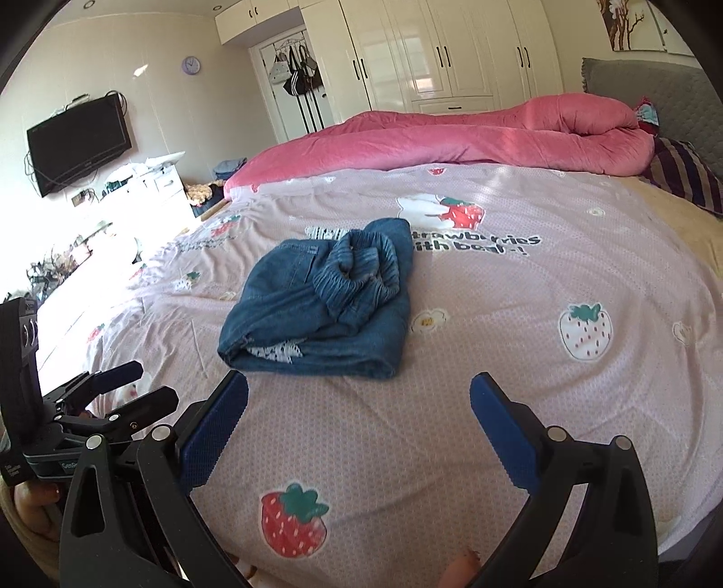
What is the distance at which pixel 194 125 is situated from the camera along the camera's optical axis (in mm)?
1833

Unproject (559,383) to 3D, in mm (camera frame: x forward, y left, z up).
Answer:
(159, -149, -63)

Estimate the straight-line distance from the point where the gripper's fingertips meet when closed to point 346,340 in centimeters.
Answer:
10.8

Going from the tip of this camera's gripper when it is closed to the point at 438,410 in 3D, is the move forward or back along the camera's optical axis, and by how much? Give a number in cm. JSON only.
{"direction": "forward", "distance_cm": 5.0}

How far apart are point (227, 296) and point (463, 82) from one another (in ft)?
8.989

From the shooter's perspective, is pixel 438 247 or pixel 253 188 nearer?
pixel 438 247

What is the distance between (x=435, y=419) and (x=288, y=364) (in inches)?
5.45

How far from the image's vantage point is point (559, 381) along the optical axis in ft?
0.526

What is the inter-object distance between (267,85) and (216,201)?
2.214m

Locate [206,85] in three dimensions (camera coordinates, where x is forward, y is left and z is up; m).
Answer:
(1.828, 1.515, 2.121)

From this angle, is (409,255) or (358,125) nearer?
(409,255)

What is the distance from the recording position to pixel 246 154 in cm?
261.9

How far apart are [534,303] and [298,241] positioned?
280mm

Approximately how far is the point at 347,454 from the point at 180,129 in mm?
2680

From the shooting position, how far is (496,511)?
0.373 feet

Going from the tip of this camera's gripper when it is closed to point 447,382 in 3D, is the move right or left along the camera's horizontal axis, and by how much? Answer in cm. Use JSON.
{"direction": "right", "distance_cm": 6.5}

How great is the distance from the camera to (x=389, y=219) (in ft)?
1.151

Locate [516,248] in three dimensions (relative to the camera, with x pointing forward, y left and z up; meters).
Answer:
(0.313, -0.203, 0.065)

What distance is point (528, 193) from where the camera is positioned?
0.415 metres

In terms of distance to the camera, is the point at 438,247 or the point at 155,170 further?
the point at 155,170

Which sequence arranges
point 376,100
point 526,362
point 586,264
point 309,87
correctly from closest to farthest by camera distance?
point 526,362
point 586,264
point 376,100
point 309,87

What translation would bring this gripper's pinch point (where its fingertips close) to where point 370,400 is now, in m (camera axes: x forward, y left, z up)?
(0.074, -0.008, -0.042)

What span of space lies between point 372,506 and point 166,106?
2.723 m

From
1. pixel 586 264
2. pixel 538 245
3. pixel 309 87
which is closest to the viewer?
pixel 586 264

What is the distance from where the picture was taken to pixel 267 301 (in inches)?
9.74

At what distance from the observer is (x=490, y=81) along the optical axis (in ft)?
5.775

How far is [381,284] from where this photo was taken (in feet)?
0.798
